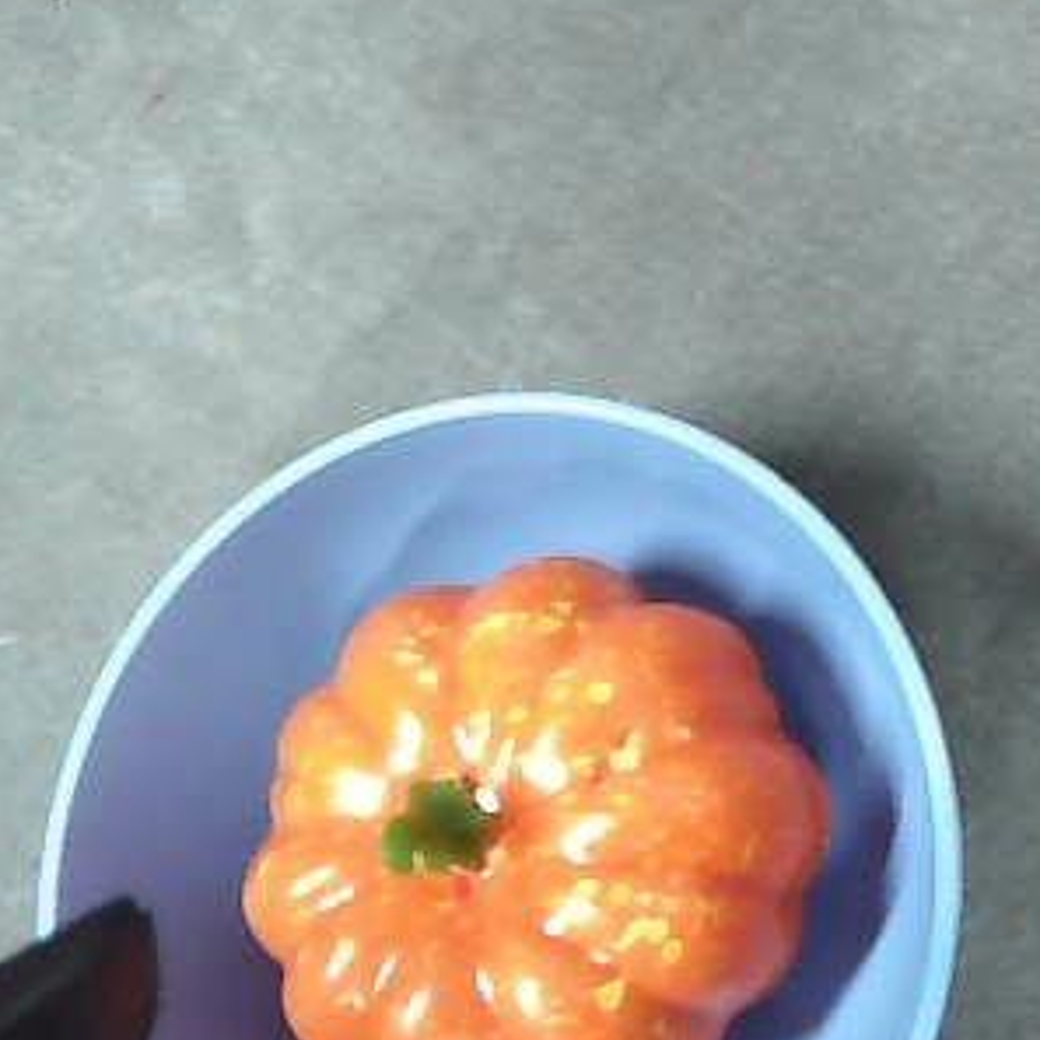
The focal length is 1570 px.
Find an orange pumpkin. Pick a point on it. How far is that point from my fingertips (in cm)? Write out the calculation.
Where the fingertips would meet: at (730, 944), depth: about 12.3 cm
Orange pumpkin: at (537, 859), depth: about 20.8 cm
Ahead = object depth - fingertip depth = 20.8 - 12.3 = 8.5 cm
Right of the fingertips: about -2.5 cm
Down from the fingertips: about 0.9 cm
Straight-line distance = sqrt(ahead^2 + right^2 + down^2) = sqrt(8.5^2 + (-2.5)^2 + 0.9^2) = 8.9 cm
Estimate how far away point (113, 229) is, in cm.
33.2
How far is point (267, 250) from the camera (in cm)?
31.9
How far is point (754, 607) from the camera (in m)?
0.249
